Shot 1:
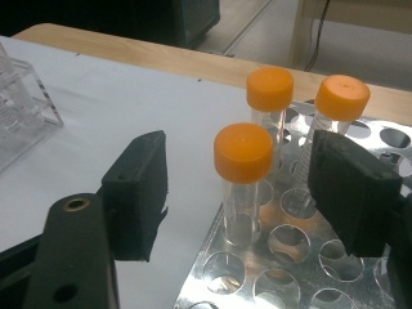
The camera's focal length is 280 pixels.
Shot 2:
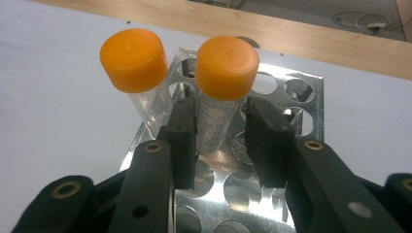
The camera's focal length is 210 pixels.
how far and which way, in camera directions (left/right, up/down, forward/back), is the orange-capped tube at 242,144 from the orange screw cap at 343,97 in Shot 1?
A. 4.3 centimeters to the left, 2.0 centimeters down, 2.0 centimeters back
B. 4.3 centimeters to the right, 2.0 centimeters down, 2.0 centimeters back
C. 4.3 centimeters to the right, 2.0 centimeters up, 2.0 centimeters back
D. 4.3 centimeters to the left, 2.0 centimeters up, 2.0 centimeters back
A. 4.3 centimeters to the left, 2.0 centimeters down, 2.0 centimeters back
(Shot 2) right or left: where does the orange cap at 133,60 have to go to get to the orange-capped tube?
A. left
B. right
B. right
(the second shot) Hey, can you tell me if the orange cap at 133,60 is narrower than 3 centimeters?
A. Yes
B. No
A. Yes
